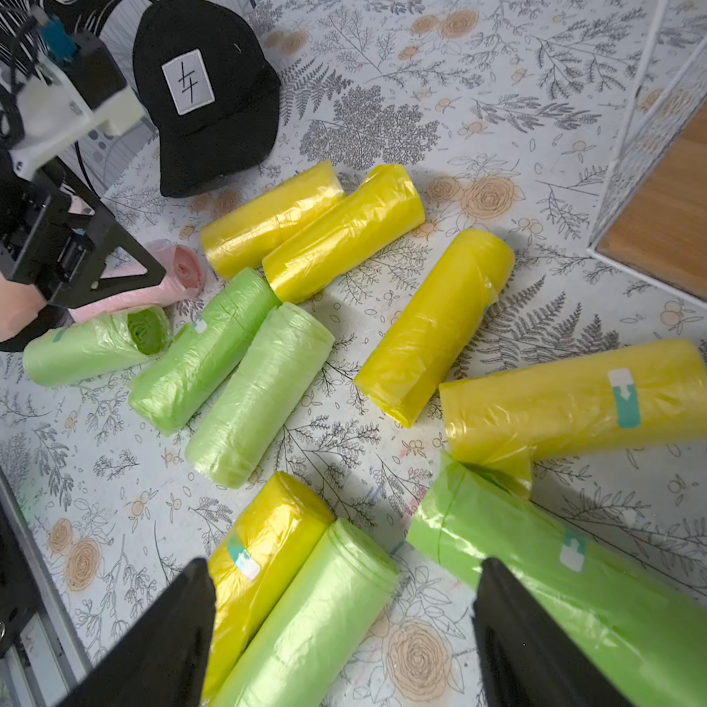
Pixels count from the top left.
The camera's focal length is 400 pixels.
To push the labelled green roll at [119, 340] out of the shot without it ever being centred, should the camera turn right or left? right
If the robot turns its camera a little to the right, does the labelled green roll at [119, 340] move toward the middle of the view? no
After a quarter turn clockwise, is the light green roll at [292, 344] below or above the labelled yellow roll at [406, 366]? above
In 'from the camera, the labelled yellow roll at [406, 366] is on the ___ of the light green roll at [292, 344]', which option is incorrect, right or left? left
